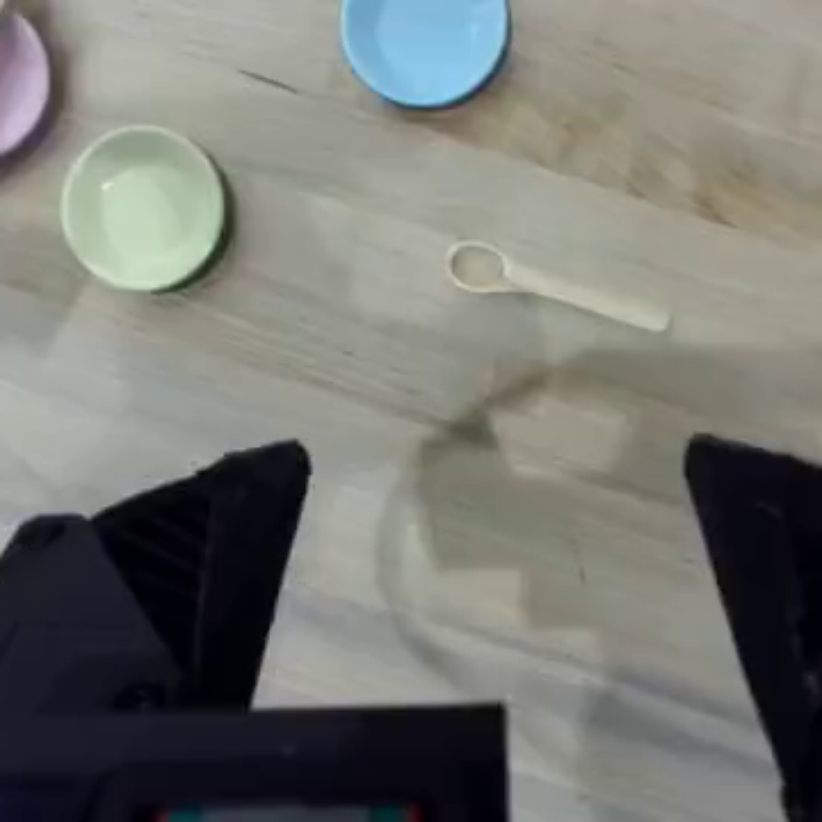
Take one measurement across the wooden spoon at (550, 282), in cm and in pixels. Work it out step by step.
True size ~ 10.7 cm
Opposite edges: (446, 260), (663, 307)
Size in the image = sqrt((663 - 446)**2 + (307 - 260)**2) = 222 px
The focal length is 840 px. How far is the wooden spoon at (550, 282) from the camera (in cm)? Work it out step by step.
Depth = focal length * true size / size in the image = 840 * 10.7 / 222 = 40.5 cm
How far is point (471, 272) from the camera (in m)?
0.406
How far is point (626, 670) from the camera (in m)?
0.406
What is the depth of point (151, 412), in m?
0.414
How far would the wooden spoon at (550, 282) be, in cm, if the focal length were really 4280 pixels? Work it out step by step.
Depth = focal length * true size / size in the image = 4280 * 10.7 / 222 = 206.3 cm
